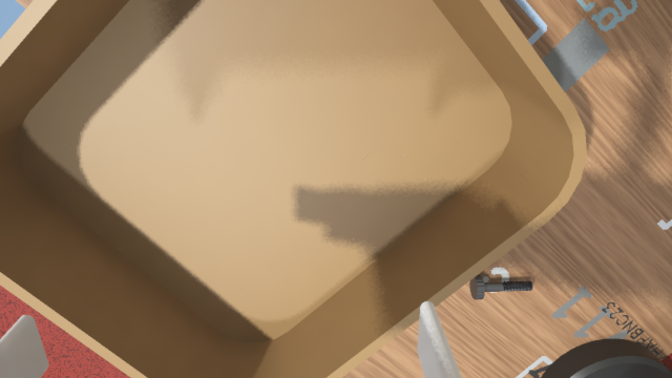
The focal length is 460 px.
Guess how far the bin at 268,172 is from the lens.
A: 906 mm
B: 591 mm
C: 385 mm
D: 251 mm

D

From where the camera sits, does the point at 35,281 lie nearer than the bolt at 496,287?
A: No
B: Yes

B

please estimate depth for the point at 420,169
A: 174 mm
B: 255 mm

B

Compare the depth of the point at 32,182 and the point at 237,321; which is closer to the camera?
A: the point at 237,321
B: the point at 32,182

B

Which sits in front relative to the camera, the point at 209,347 or the point at 153,28?
A: the point at 153,28
B: the point at 209,347

A

Distance of the point at 566,62 from the lens?
A: 242 mm
B: 152 mm
C: 96 mm
D: 383 mm

A

How far are the bolt at 496,287 and the bin at 268,172 from each other?
A: 151 mm
B: 313 mm
C: 648 mm
D: 1343 mm

A

